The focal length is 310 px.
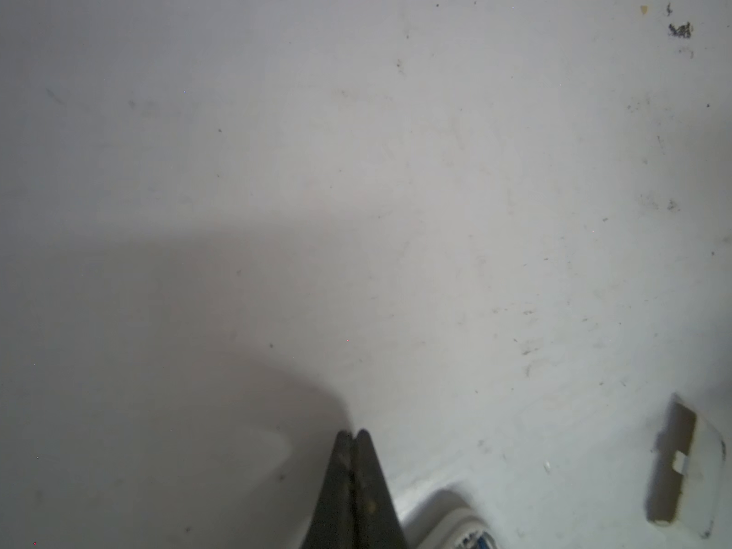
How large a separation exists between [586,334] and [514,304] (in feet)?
0.137

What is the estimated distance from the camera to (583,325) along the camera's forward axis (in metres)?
0.141

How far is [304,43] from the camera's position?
105 millimetres

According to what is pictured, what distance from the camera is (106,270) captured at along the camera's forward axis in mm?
79

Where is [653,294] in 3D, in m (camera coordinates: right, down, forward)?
(0.143, 0.009, 0.162)

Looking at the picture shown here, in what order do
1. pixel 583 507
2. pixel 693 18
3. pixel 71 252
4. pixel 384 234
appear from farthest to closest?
pixel 693 18 > pixel 583 507 > pixel 384 234 > pixel 71 252

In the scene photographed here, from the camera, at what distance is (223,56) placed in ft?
0.310

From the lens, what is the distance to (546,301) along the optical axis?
0.134 m

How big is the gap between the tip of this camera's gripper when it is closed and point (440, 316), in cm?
5.1

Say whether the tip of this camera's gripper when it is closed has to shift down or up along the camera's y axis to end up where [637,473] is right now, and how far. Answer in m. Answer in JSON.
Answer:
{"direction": "down", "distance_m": 0.034}

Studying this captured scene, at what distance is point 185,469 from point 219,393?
2.0cm

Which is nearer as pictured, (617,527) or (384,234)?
(384,234)

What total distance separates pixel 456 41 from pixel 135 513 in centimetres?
18.6

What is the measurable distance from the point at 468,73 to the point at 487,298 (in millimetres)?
89

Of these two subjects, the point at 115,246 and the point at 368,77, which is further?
the point at 368,77

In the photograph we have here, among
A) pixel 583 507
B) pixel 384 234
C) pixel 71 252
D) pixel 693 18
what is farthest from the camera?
pixel 693 18

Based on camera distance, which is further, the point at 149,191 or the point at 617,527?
the point at 617,527

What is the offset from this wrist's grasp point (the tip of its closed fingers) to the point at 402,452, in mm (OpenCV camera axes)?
(18, 7, 11)

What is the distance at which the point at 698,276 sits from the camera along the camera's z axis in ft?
0.585

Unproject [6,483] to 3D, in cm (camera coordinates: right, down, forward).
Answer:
(-8.4, 4.5, 6.8)

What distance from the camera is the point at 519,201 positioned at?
134 millimetres

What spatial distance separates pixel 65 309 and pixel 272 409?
0.059 meters

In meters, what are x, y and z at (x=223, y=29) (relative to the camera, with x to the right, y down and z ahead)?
(-0.046, -0.074, 0.095)

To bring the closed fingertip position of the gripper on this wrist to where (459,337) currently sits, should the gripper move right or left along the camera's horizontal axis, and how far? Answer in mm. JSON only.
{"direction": "right", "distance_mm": 40}

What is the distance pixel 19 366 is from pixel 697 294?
28.3 centimetres

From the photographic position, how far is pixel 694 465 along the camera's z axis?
0.147m

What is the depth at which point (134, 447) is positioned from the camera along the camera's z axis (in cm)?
7.8
